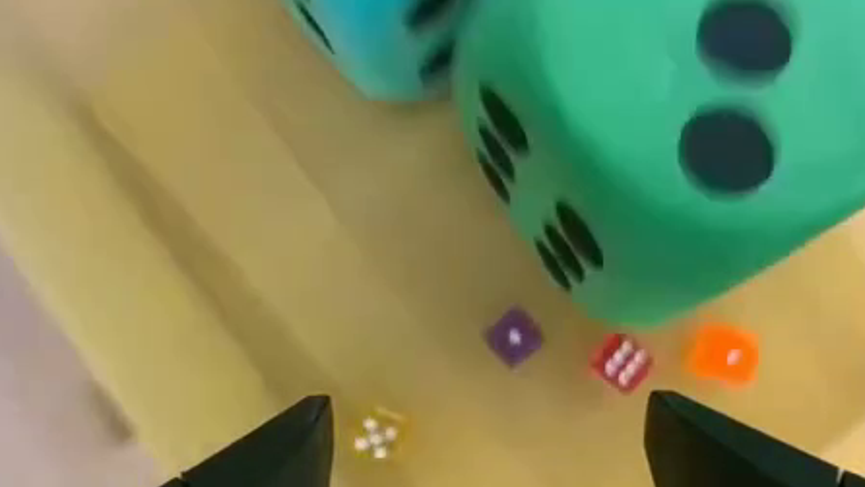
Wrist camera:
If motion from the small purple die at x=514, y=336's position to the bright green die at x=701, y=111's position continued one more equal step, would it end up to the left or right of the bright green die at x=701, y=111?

Right

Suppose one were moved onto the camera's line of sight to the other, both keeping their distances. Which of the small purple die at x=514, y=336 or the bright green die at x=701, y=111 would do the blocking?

The bright green die

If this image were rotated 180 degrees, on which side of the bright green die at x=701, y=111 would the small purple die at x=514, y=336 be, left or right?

Right

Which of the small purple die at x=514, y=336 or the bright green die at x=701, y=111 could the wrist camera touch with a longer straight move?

The small purple die

